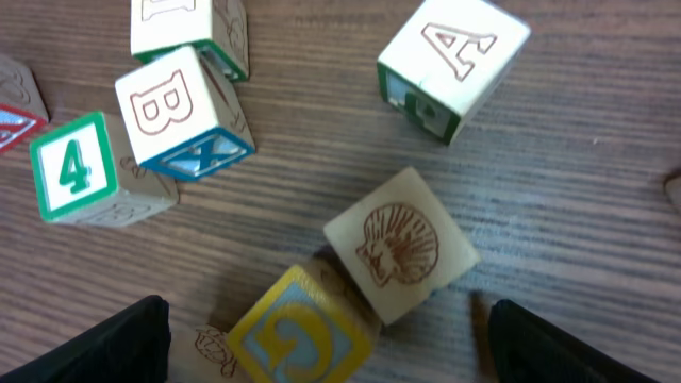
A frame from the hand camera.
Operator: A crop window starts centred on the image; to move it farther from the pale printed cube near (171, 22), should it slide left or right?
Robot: right
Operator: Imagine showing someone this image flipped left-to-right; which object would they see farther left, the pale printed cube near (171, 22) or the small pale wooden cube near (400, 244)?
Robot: the small pale wooden cube
